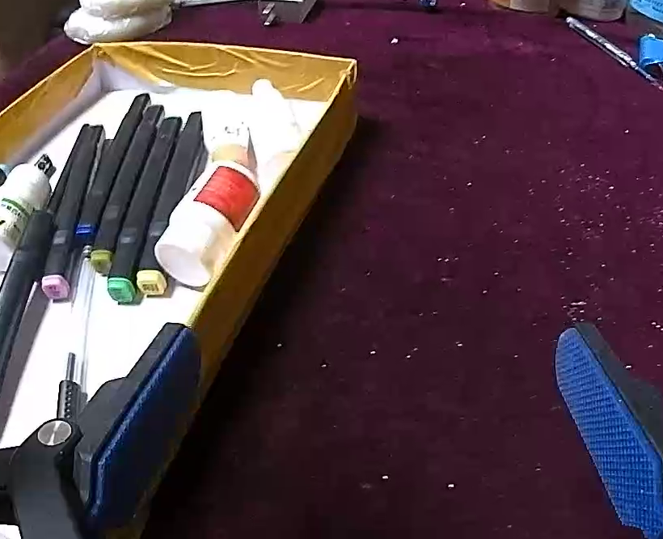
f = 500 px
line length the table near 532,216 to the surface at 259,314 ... 148 mm
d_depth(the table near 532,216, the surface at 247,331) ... 36 mm
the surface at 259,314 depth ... 217 mm
